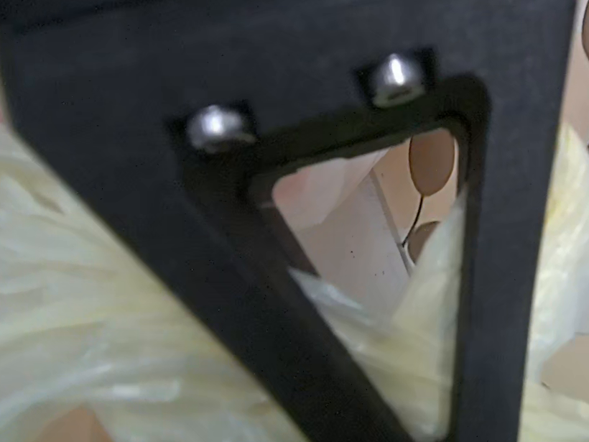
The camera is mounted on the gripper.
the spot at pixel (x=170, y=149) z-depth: 6.2 cm
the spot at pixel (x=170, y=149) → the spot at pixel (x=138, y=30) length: 1.2 cm
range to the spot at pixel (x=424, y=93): 5.8 cm
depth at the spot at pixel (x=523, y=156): 5.6 cm
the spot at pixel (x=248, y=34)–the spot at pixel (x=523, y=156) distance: 3.5 cm
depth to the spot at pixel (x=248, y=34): 5.6 cm
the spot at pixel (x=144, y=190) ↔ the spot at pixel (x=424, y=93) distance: 3.5 cm
